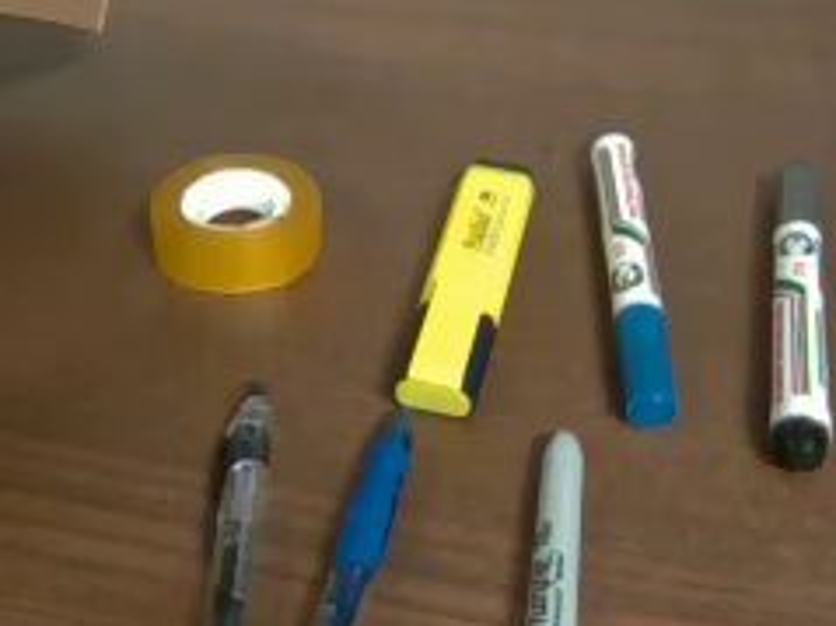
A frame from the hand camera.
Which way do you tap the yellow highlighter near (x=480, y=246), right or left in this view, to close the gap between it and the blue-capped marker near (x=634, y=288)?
right
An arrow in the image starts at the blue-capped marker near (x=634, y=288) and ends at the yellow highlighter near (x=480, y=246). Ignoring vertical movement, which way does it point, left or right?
left
